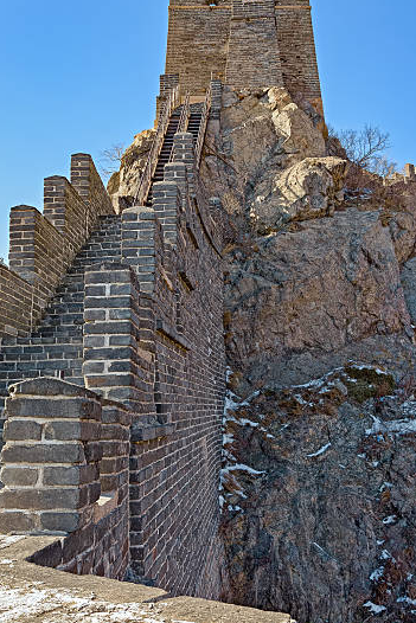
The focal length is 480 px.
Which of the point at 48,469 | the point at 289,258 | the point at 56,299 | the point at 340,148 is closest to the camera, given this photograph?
the point at 48,469

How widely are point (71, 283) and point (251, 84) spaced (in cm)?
1293

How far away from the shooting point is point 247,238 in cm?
1373

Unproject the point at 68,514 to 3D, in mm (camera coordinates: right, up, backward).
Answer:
(-738, -1072, -2503)

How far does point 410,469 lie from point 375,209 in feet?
26.1

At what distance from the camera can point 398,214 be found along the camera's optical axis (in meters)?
14.5

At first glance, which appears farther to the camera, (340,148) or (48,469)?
(340,148)

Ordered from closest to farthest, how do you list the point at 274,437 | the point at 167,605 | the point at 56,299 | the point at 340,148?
the point at 167,605 → the point at 56,299 → the point at 274,437 → the point at 340,148

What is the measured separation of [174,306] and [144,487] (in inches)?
103

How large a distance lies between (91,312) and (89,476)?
61.8 inches

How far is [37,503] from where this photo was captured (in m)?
2.53

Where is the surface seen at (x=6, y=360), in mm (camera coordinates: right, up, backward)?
(-2787, -683, -6653)

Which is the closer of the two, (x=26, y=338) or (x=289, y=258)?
(x=26, y=338)

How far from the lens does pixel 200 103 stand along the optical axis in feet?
56.9

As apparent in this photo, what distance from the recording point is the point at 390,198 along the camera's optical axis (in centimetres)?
1575

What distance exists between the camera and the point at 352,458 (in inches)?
391

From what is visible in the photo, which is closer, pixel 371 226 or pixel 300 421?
pixel 300 421

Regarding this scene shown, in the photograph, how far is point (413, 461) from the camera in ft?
32.4

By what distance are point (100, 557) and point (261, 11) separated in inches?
869

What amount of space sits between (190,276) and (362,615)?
6530mm

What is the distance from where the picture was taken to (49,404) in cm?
260

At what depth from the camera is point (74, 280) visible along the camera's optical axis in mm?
9267

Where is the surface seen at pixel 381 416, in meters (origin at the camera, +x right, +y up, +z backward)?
(3.91, -2.37, -10.78)
